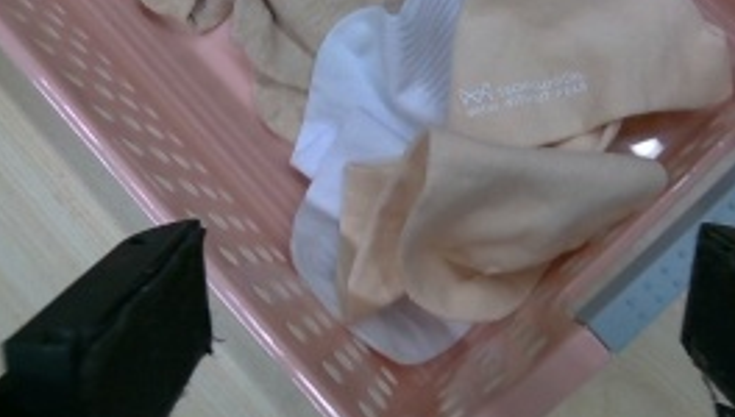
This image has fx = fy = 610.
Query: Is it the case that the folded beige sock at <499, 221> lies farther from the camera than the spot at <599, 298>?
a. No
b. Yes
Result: b.
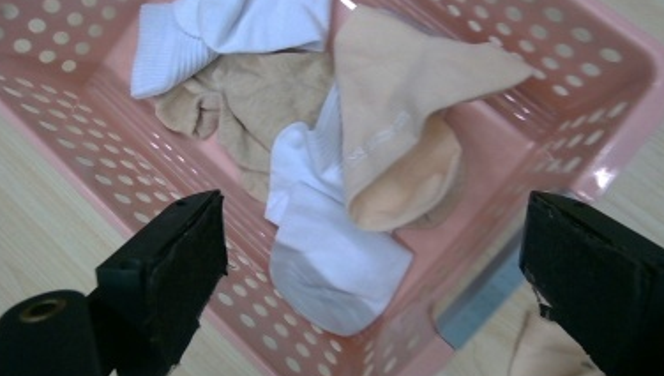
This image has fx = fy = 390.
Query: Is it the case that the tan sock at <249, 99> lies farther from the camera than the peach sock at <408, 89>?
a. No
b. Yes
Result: b.
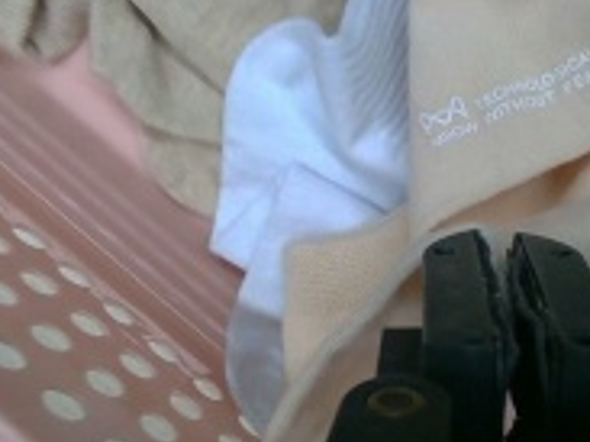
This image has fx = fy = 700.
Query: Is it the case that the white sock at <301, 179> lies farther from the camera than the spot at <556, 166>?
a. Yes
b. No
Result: a.
